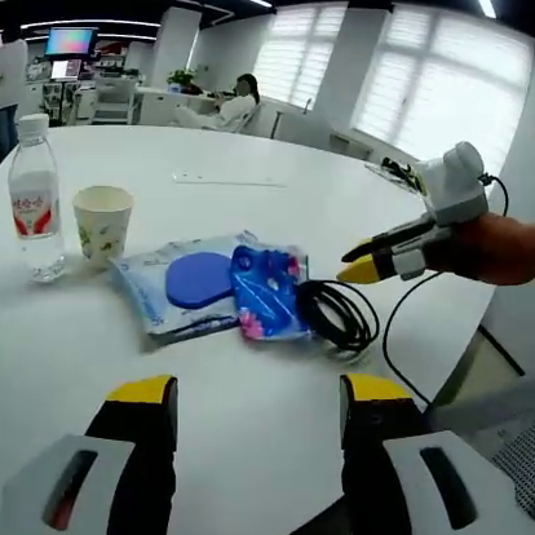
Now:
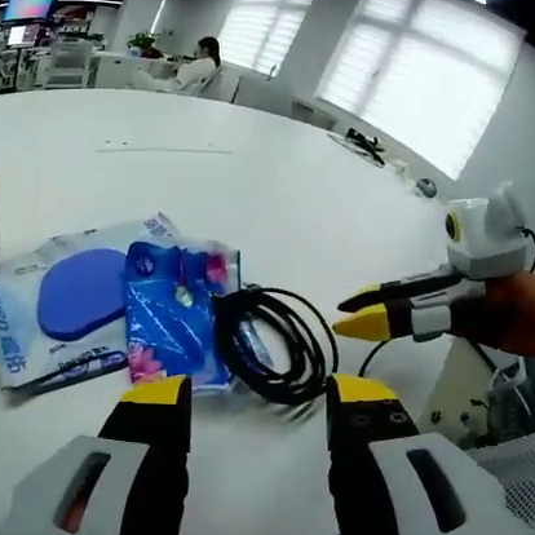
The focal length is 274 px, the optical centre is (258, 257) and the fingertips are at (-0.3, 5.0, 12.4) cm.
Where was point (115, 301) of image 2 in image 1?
[225, 285]
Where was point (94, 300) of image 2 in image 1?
[209, 284]
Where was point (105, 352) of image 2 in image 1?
[220, 316]
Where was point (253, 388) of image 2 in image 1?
[327, 338]
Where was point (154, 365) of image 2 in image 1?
[257, 323]
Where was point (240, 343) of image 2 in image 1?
[316, 310]
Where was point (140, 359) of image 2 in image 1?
[248, 320]
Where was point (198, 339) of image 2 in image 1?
[286, 308]
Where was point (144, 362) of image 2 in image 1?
[250, 321]
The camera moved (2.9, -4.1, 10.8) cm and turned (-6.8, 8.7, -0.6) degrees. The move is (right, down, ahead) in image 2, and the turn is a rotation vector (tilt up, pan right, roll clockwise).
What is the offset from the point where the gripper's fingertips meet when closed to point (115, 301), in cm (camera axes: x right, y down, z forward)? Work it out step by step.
Same point in image 1: (225, 285)
Lens distortion: too large to triangulate
Depth by eye: about 19.5 cm
Right of the camera: about -11.4 cm
Down from the camera: about 3.5 cm
From the fingertips = (right, down, depth) - fingertips = (-11.4, 3.5, 19.5) - (-0.3, 5.0, 12.4) = (-11.1, -1.5, 7.1) cm
Between the fingers? no
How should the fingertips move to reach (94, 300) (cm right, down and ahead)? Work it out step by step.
Same point in image 1: (209, 284)
Lens distortion: too large to triangulate
Depth by eye: about 18.7 cm
Right of the camera: about -13.0 cm
Down from the camera: about 3.4 cm
From the fingertips = (right, down, depth) - fingertips = (-13.0, 3.4, 18.7) - (-0.3, 5.0, 12.4) = (-12.7, -1.6, 6.3) cm
Between the fingers? no
